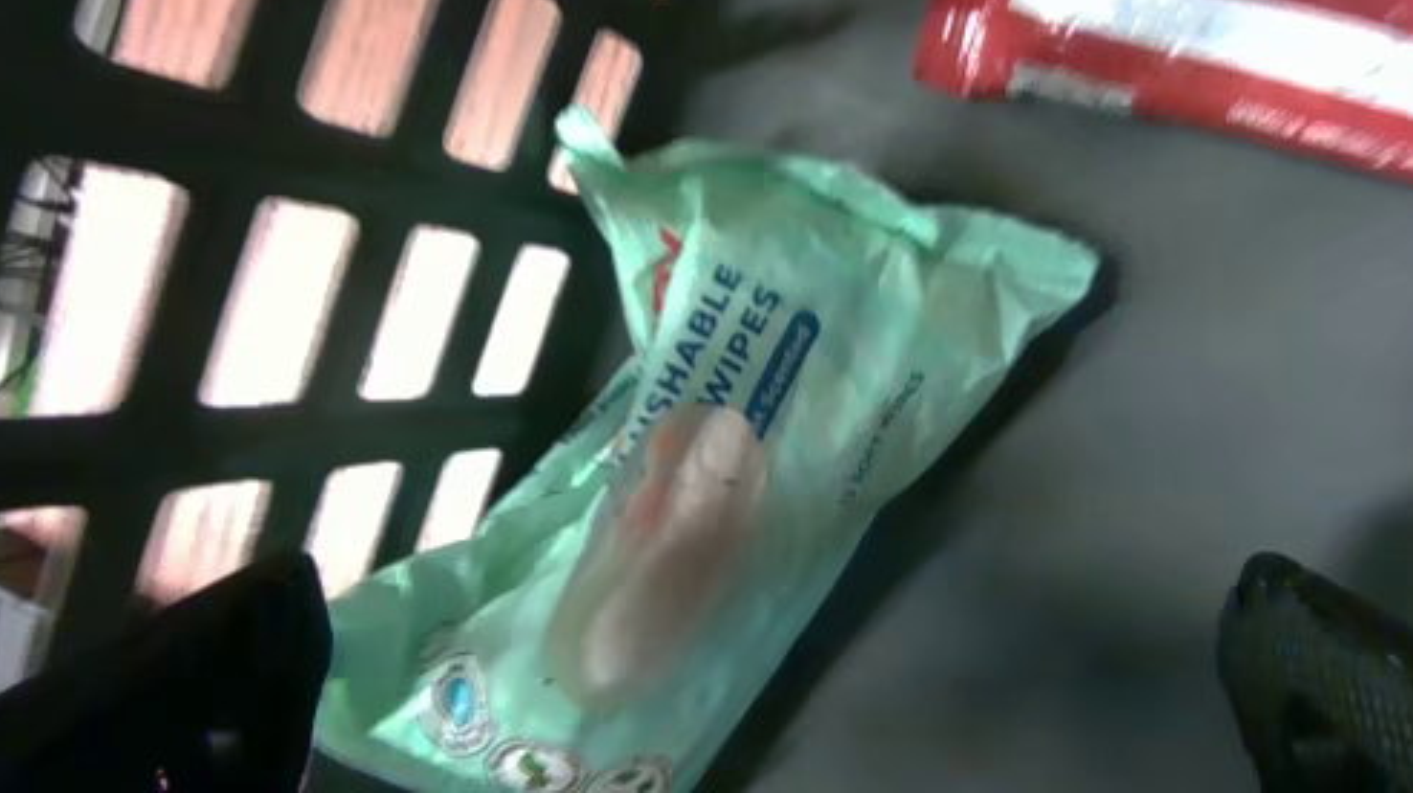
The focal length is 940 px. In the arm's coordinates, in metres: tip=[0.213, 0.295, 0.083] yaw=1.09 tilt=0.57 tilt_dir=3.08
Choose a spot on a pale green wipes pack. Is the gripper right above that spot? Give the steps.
Pale green wipes pack: pixel (710, 481)
Going straight down, the gripper lands at: (831, 535)
Gap right in the image ≈ -0.014 m
Gap up in the image ≈ 0.008 m
Image right, in the arm's axes = (cos(yaw), sin(yaw)) = (cos(1.09), sin(1.09)) = (0.462, 0.887)
Image up, in the arm's axes = (-sin(yaw), cos(yaw)) = (-0.887, 0.462)
Move = gap right × image right + gap up × image up = -0.014 × (0.462, 0.887) + 0.008 × (-0.887, 0.462) = (-0.014, -0.009) m
New position = tip + move = (0.213, 0.295) + (-0.014, -0.009) = (0.199, 0.286) m
Distance to move = √((-0.014)² + (-0.009)²) = 0.017 m
Lined up (within 0.02 m)? 0.017 < 0.02, so yes
